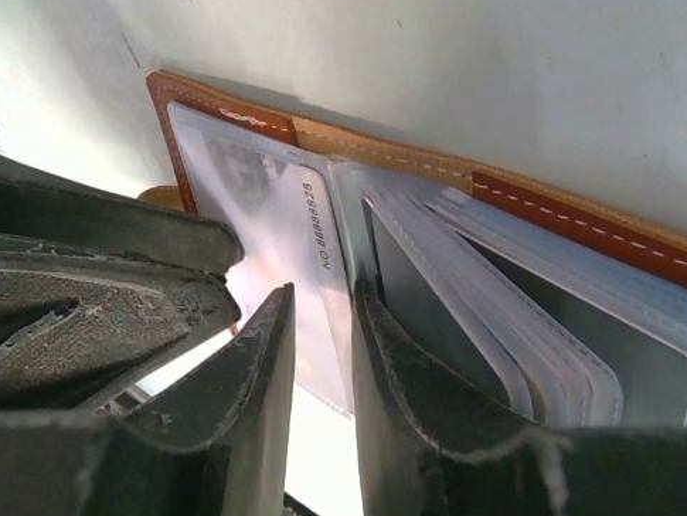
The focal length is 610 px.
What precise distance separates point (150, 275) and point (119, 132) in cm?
8.7

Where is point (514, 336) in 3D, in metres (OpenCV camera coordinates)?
(0.027, 0.012, 0.097)

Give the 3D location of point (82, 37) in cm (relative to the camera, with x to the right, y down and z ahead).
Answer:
(-7.9, -6.7, 18.1)

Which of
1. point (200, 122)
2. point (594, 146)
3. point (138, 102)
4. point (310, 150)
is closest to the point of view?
point (594, 146)

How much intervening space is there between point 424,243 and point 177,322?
68mm

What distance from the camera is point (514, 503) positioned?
0.039 metres

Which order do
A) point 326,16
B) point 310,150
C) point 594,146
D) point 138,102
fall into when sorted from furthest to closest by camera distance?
point 138,102, point 310,150, point 326,16, point 594,146

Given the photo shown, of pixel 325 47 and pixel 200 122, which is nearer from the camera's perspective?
pixel 325 47

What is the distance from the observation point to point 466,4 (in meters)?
0.089

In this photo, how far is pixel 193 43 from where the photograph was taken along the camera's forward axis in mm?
143

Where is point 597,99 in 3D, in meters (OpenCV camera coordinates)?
(0.035, -0.022, 0.084)

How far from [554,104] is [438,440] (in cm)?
5.2

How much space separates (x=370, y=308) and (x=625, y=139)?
0.061 meters

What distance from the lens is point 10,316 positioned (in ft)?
0.440

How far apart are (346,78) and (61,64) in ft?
0.443

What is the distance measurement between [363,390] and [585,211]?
5.9 cm

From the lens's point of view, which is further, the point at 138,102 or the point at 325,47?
the point at 138,102

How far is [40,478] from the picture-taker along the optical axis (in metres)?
0.032

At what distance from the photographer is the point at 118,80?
0.182m

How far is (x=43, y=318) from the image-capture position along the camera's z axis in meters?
0.135

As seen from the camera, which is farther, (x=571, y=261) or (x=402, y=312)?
(x=402, y=312)

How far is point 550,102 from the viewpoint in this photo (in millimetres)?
89

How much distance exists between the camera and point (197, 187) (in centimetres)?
17.4
